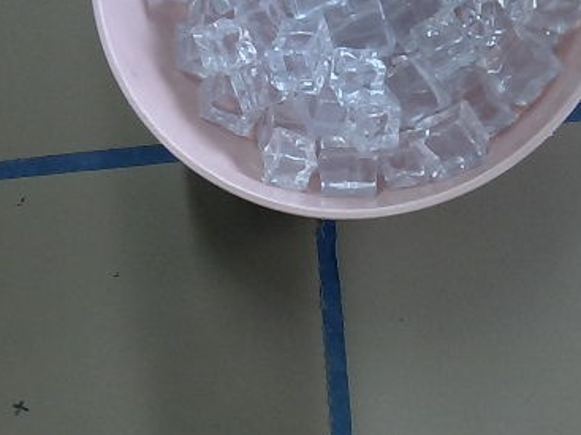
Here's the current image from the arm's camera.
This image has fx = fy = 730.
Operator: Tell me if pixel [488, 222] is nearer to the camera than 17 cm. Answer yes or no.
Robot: no
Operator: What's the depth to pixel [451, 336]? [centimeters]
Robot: approximately 35.3 cm
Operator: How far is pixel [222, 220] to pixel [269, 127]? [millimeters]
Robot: approximately 76 mm
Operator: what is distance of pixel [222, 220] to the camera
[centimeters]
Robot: approximately 37.6 cm
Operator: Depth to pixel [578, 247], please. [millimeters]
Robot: approximately 346 mm
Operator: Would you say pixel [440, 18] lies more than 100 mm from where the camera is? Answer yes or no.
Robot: yes
